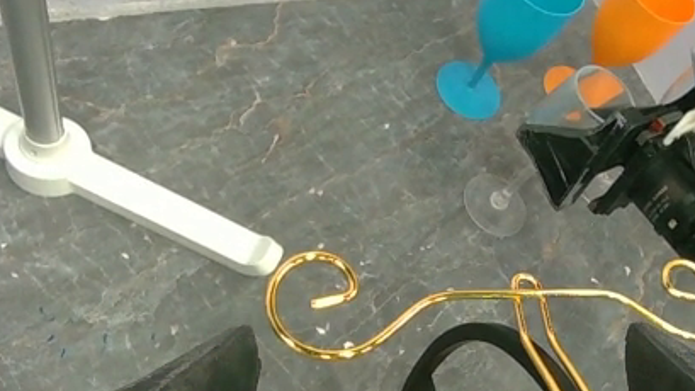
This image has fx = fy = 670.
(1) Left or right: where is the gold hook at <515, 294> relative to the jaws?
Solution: right
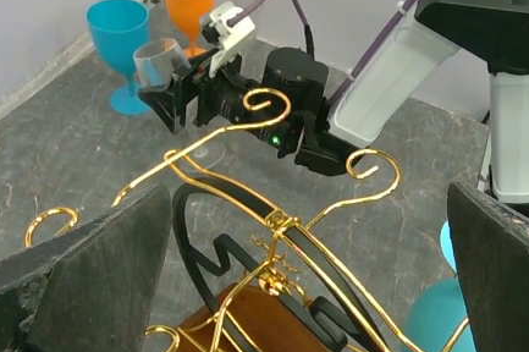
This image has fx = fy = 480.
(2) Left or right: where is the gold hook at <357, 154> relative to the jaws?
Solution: right
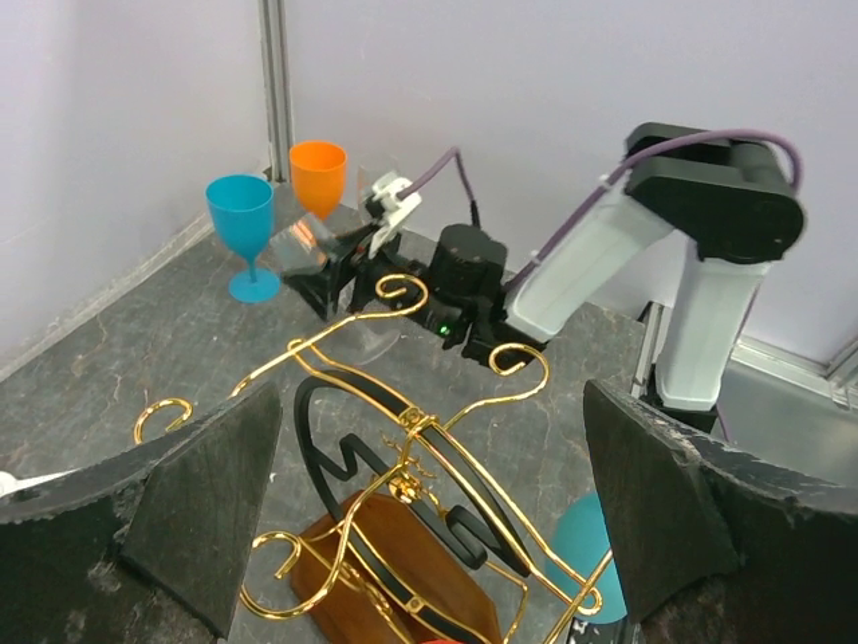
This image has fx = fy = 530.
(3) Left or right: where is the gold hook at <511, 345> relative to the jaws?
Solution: right
